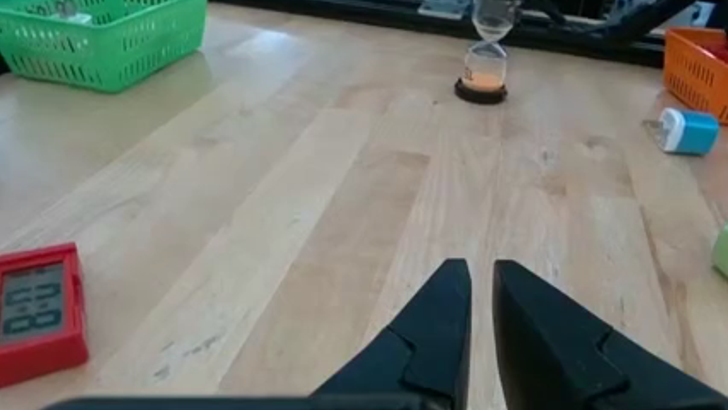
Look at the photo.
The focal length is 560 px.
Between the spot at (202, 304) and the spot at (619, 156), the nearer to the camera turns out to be the spot at (202, 304).
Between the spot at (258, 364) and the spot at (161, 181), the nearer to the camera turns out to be the spot at (258, 364).
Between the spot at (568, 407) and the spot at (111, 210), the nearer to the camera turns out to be the spot at (568, 407).
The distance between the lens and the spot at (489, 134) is 0.41 meters.
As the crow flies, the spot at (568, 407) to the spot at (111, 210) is 0.30 meters.
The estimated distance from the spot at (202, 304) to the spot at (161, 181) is 0.11 meters.
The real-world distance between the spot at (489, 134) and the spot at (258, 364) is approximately 0.26 meters.
